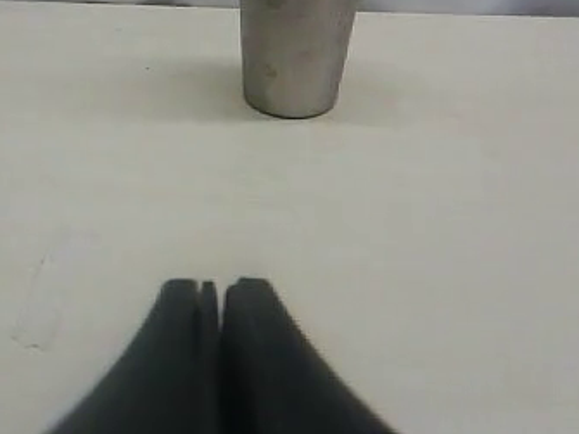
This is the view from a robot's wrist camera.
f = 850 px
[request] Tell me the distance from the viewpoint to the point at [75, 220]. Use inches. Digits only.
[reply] 17.0
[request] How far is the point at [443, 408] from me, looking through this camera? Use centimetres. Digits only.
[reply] 35.3
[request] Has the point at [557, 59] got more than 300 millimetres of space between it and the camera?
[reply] yes
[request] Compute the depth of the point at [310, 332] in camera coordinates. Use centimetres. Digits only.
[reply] 38.0
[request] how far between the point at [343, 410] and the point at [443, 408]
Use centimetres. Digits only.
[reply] 28.1
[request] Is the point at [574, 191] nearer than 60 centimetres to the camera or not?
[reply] yes
